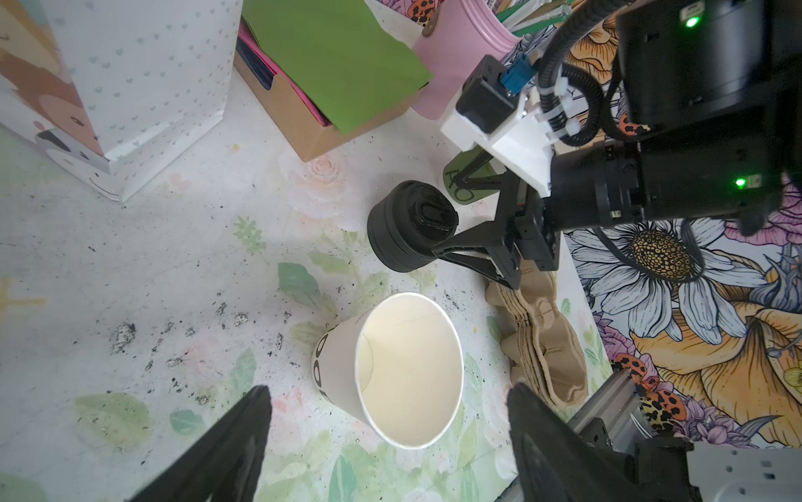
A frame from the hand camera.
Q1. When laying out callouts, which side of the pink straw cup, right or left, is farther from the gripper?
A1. right

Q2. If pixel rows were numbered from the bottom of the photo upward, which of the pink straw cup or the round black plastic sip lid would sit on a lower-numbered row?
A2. the round black plastic sip lid

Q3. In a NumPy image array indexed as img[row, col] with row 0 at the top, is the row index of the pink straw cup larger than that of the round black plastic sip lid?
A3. no

